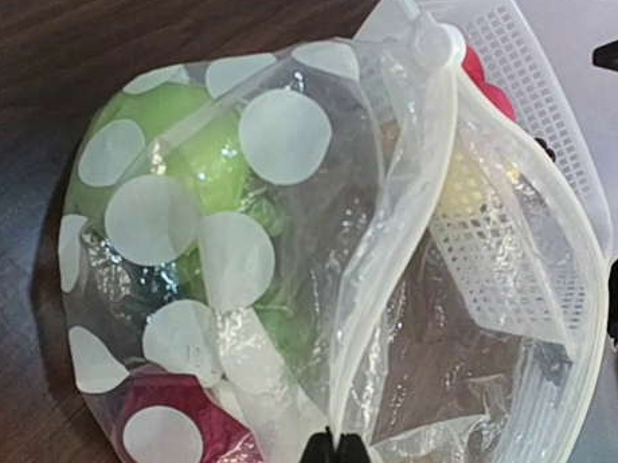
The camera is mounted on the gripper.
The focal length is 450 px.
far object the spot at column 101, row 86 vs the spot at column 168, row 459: the spot at column 101, row 86
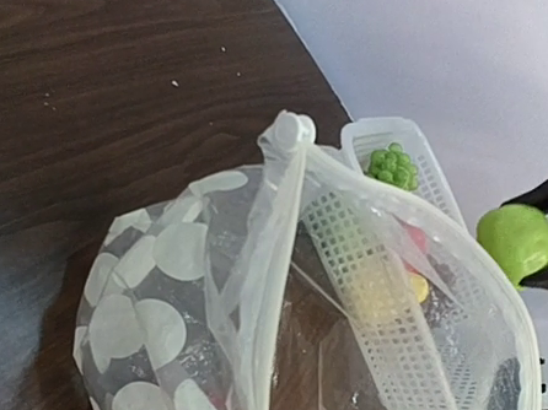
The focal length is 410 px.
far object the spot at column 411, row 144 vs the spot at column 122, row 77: the spot at column 411, row 144
